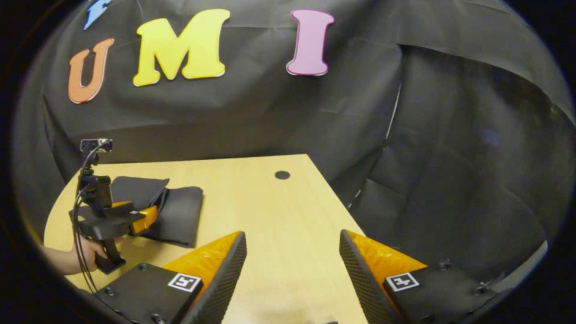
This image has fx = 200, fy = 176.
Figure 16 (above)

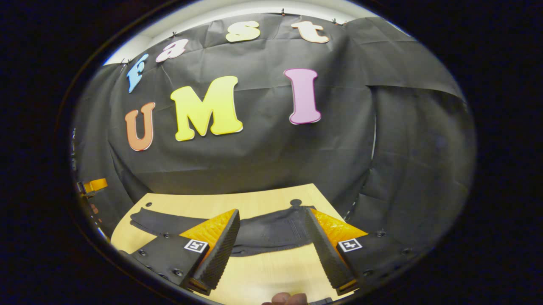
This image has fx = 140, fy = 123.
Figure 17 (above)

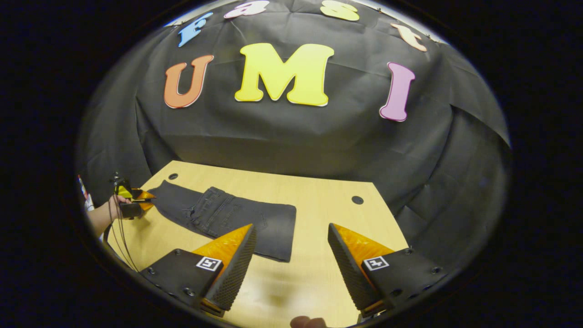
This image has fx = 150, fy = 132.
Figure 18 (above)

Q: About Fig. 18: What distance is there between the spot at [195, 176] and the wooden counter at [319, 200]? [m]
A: Roughly 0.568 meters.
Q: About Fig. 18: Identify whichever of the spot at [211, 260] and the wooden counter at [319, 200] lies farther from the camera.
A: The wooden counter at [319, 200].
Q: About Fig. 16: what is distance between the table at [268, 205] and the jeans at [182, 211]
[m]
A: Roughly 0.247 meters.
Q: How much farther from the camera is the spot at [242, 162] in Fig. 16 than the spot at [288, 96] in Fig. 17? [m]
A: 0.201 meters.
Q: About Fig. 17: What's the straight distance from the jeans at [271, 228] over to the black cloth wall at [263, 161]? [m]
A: Roughly 0.331 meters.
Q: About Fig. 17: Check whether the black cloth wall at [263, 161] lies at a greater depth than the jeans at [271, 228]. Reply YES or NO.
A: YES.
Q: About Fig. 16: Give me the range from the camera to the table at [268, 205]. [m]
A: Roughly 0.530 meters.
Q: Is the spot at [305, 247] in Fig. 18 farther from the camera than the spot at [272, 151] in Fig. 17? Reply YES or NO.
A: NO.
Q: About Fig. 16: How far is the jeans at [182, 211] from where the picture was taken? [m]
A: Roughly 0.449 meters.
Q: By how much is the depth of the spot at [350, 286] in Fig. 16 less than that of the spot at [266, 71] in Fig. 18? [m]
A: 0.099 meters.
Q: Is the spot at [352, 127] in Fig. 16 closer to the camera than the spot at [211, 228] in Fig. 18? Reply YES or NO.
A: NO.
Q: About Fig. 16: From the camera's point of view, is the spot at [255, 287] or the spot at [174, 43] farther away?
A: The spot at [174, 43].
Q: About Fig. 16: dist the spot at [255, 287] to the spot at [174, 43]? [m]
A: Roughly 0.805 meters.
